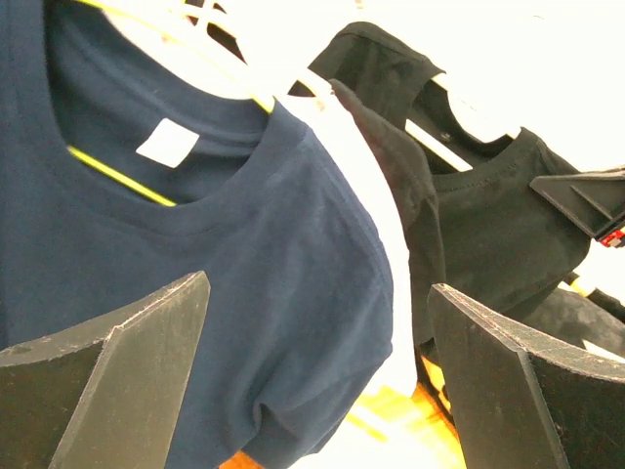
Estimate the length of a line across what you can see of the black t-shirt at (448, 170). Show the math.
Physical span ≈ 35.0 cm
Edge pixels: (318, 57), (566, 273)
Apparent span = √((566 − 318)² + (273 − 57)²) = 329 px
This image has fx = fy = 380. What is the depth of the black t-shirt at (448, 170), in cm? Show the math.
Distance from the camera = focal length × physical span ÷ apparent span = 380 × 35.0 ÷ 329 = 40.4 cm
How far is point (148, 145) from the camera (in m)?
0.24
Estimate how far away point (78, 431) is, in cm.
7.1
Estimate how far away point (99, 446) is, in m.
0.08
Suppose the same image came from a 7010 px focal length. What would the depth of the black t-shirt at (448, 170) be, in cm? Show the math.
Distance from the camera = focal length × physical span ÷ apparent span = 7010 × 35.0 ÷ 329 = 745.7 cm
